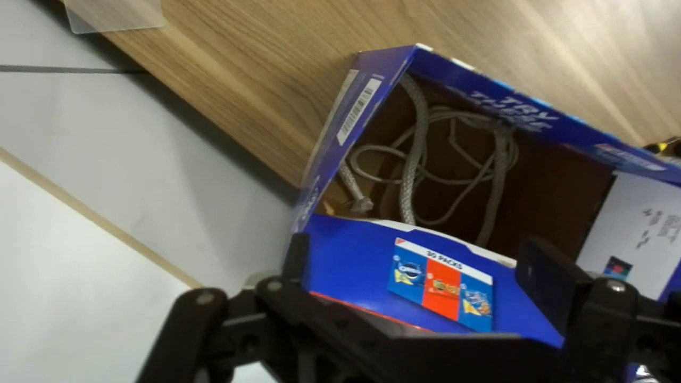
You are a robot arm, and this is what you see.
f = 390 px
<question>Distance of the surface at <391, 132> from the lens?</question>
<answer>approximately 442mm</answer>
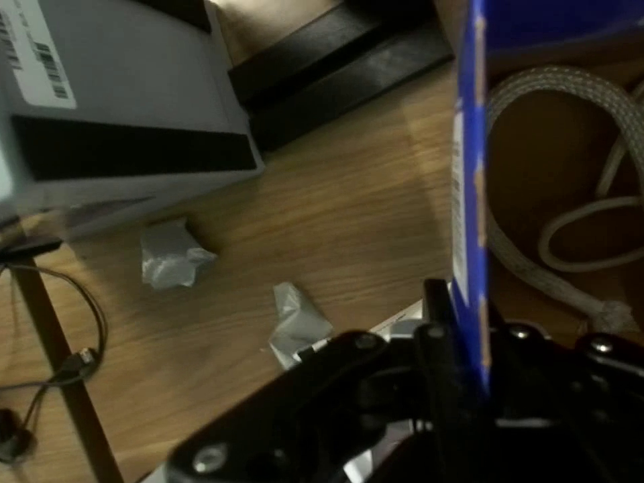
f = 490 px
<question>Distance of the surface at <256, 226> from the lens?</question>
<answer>approximately 396mm</answer>
